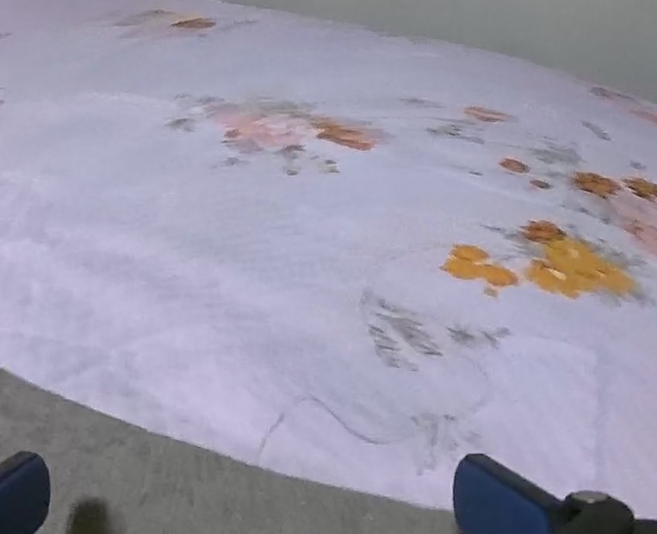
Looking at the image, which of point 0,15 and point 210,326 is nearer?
point 210,326

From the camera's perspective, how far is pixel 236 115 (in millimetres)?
456

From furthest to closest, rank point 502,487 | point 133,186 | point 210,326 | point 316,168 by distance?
point 316,168 > point 133,186 > point 210,326 > point 502,487

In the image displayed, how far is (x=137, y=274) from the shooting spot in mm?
266

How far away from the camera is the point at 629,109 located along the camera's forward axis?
0.719 m

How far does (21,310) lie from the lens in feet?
0.766

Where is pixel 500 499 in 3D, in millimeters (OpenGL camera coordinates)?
(34, -44, -115)

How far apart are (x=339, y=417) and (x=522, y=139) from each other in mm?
375

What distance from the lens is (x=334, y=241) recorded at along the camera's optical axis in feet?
1.027

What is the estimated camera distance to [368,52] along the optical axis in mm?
703

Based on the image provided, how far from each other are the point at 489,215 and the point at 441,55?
0.455m

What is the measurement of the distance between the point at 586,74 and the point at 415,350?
126.0 centimetres

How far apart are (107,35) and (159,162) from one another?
391 millimetres

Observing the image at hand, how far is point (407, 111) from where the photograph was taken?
520mm

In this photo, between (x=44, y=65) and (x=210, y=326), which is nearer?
(x=210, y=326)

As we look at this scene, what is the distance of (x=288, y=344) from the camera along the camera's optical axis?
0.794 ft

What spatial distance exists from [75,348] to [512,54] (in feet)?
4.292

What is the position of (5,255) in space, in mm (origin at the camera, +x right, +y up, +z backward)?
(-146, 7, -264)

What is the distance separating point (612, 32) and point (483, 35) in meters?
0.293

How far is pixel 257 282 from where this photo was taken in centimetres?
27.4

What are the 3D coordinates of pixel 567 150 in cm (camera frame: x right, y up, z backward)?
(20.4, 10.0, -51.2)

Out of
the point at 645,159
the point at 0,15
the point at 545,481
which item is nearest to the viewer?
the point at 545,481

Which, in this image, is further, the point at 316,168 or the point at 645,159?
the point at 645,159
